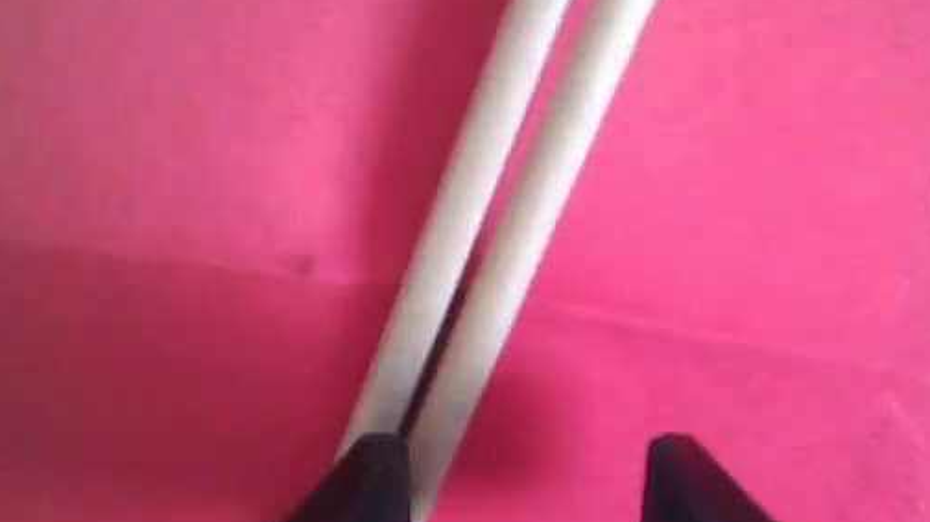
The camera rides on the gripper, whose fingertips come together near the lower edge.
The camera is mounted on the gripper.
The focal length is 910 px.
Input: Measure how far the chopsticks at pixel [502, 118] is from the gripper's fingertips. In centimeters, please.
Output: 5.1
